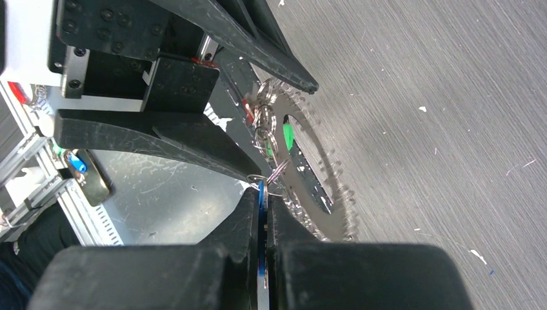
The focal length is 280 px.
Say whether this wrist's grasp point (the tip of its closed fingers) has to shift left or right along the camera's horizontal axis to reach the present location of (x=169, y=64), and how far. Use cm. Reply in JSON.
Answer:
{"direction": "left", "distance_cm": 6.1}

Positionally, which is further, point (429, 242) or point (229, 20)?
point (429, 242)

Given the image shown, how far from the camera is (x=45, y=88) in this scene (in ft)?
2.11

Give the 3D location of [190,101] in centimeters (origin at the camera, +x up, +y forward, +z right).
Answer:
(4.2, 20.6, -5.9)

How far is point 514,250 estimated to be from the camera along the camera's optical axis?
0.40 m

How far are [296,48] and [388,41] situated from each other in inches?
5.54

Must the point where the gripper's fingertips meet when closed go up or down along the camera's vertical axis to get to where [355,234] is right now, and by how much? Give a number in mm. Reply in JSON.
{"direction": "down", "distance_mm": 109}

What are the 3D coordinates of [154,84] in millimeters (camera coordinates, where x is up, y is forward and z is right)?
(47, 179, -74)

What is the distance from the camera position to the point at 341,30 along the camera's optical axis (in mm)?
432

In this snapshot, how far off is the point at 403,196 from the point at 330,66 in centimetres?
23.5

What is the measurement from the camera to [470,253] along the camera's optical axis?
415mm

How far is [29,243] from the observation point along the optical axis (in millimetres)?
770

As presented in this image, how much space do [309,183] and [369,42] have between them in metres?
0.24

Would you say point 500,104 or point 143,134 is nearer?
point 143,134

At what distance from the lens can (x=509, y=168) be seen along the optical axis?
38.5 centimetres

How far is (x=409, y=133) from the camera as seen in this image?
42.0 cm

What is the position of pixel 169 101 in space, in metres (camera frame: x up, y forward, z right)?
(0.040, 0.194, -0.070)

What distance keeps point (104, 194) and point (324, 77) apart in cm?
53.5

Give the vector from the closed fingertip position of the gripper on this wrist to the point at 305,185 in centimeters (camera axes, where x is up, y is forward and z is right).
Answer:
(-2.9, 33.4, 6.4)

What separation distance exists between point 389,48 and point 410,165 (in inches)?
7.01

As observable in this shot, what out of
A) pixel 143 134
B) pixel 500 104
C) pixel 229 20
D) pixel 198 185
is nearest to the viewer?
pixel 229 20

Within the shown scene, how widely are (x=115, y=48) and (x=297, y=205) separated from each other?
1.261ft

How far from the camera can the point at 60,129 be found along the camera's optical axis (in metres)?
0.15

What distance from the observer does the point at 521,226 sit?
1.279 ft

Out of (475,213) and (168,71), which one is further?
(475,213)

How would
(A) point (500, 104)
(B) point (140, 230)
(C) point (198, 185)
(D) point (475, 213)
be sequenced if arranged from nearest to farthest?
(A) point (500, 104) → (D) point (475, 213) → (C) point (198, 185) → (B) point (140, 230)

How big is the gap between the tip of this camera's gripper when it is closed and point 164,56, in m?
0.10
